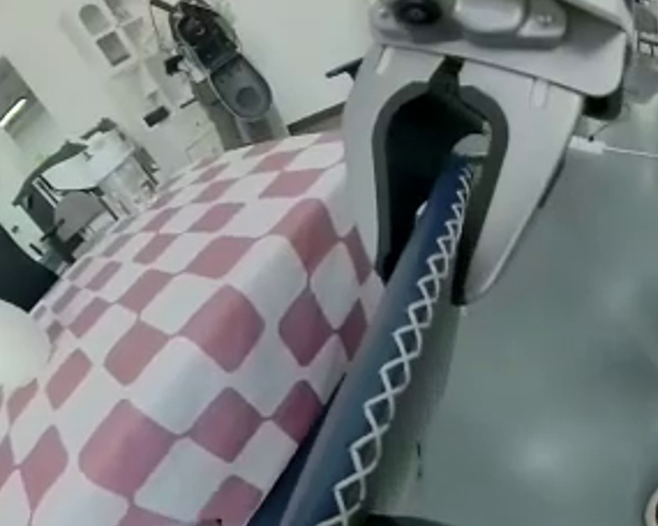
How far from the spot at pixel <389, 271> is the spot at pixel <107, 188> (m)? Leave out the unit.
0.655
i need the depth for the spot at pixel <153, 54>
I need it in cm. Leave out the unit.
244.1
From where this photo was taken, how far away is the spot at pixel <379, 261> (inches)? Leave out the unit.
6.9
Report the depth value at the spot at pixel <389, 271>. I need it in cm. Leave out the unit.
17.8
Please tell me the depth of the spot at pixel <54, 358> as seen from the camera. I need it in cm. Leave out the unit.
36.2
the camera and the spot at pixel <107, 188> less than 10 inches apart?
No.
